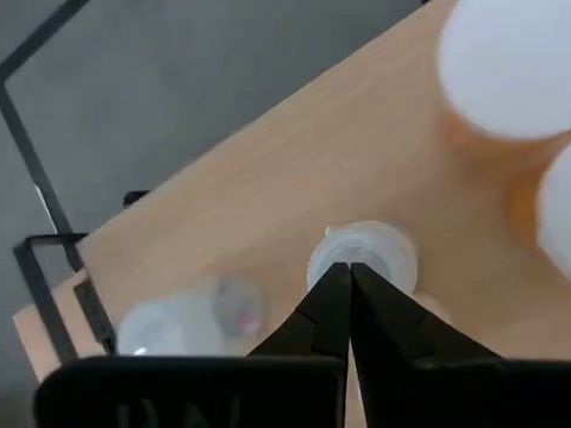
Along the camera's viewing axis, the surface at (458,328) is 155 millimeters out.
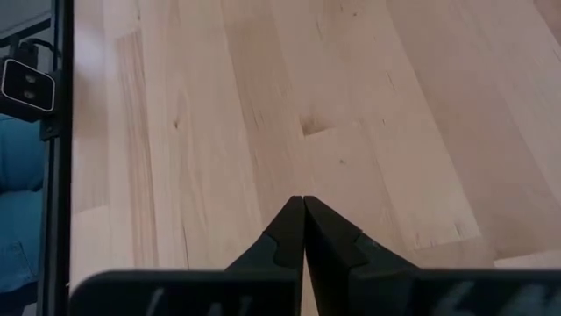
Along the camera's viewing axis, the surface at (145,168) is 258 millimeters out.
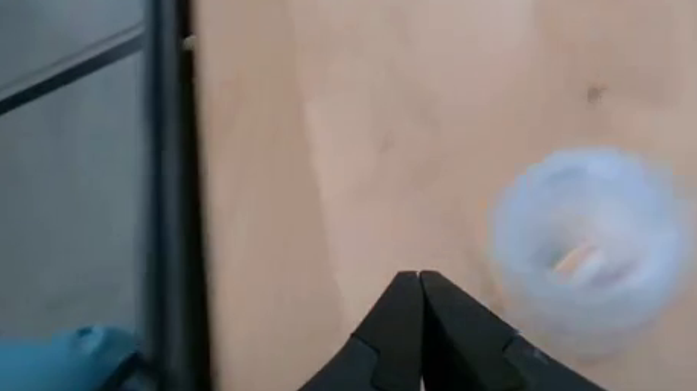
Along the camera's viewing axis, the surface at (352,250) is 165 millimeters out.
